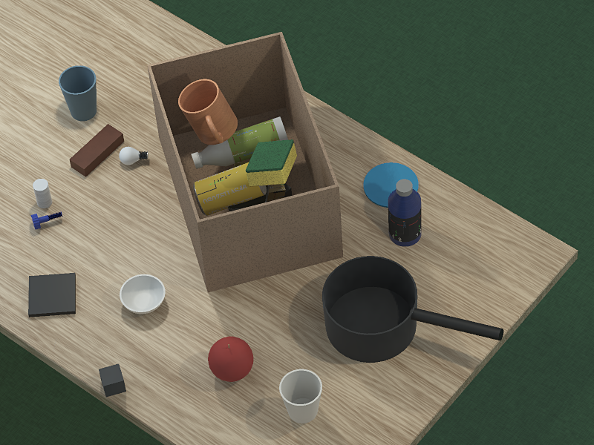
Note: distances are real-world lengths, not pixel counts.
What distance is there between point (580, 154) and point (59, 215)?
1.476 m

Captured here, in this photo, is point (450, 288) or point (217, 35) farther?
point (217, 35)

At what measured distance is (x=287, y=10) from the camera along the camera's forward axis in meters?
5.465

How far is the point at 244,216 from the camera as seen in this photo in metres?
3.938

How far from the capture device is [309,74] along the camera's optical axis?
5340 millimetres

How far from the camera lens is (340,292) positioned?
159.56 inches

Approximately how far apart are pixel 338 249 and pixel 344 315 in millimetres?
133

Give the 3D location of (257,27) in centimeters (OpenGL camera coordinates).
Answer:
(-9.7, 47.8, -543.7)

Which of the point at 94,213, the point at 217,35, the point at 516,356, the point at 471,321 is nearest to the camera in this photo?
the point at 471,321

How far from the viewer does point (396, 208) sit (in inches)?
159.26

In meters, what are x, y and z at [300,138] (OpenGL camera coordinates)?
(0.006, 0.161, -4.246)

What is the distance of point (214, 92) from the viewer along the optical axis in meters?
4.143

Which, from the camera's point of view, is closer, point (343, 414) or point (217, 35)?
point (343, 414)

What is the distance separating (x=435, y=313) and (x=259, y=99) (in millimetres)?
631

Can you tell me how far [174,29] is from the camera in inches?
176.01

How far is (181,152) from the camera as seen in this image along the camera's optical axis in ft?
14.048

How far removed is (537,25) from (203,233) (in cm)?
170.6
